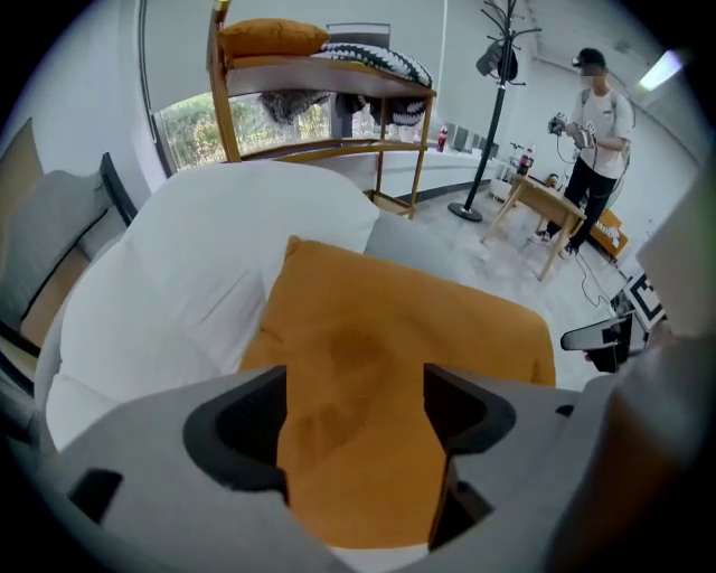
What's the depth of the spot at pixel x=224, y=186 in this frame in mm?
Answer: 199
Which has the larger depth value, the spot at pixel x=321, y=202 or the spot at pixel x=225, y=310?
Answer: spot at pixel x=321, y=202
Going by depth from the camera, is the spot at pixel x=256, y=233 the nearer one relative to the spot at pixel x=436, y=179? Return a boolean.
Answer: True
Looking at this photo, what's the depth of the spot at pixel x=369, y=203 in mm?
Answer: 329
For this image, determine the depth of the spot at pixel x=225, y=276. I need it in mm.
Answer: 209
